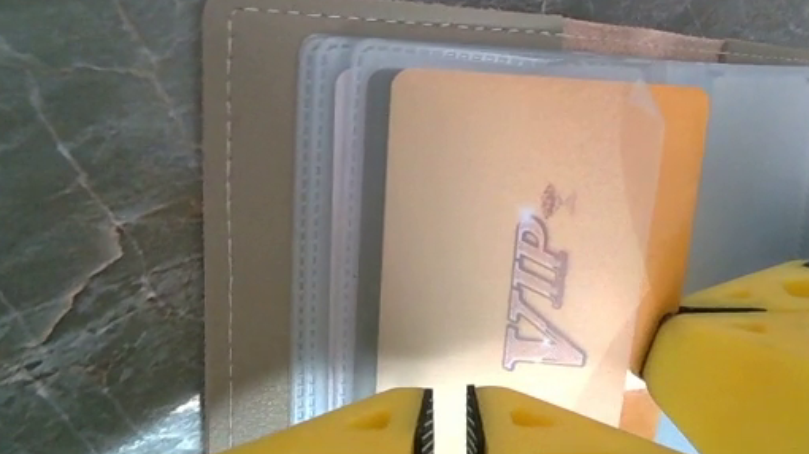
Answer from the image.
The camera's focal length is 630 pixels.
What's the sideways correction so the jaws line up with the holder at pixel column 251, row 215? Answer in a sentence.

The left/right gap between the gripper fingers and the holder at pixel column 251, row 215 measures 31 mm left.

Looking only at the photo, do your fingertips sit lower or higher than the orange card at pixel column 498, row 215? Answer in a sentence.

In the photo, the fingertips appear lower than the orange card at pixel column 498, row 215.

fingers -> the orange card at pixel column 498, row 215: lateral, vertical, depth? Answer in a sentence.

To land the fingertips on the orange card at pixel column 498, row 215, translate the gripper 8 mm right, 25 mm up and 17 mm forward.

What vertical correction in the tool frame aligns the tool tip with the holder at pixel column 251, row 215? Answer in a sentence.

In tool coordinates, the vertical delta from the gripper's pointing axis to the holder at pixel column 251, row 215 is 26 mm up.

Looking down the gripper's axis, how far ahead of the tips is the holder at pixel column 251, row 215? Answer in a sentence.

For the fingertips to be even with the holder at pixel column 251, row 215, the arm must advance 15 mm.

